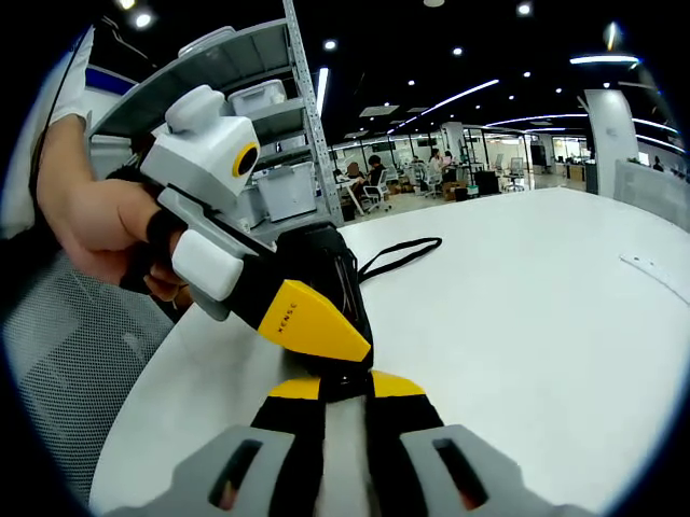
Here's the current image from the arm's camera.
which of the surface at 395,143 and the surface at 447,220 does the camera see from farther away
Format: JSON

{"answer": "surface at 395,143"}

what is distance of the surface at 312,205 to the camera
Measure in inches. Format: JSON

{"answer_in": 44.8}

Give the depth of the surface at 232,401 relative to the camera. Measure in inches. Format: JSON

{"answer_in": 4.6}

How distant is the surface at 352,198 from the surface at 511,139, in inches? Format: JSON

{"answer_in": 197.1}

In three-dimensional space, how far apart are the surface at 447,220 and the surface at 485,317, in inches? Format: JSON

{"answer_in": 11.7}

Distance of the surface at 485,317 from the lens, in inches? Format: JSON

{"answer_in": 5.6}

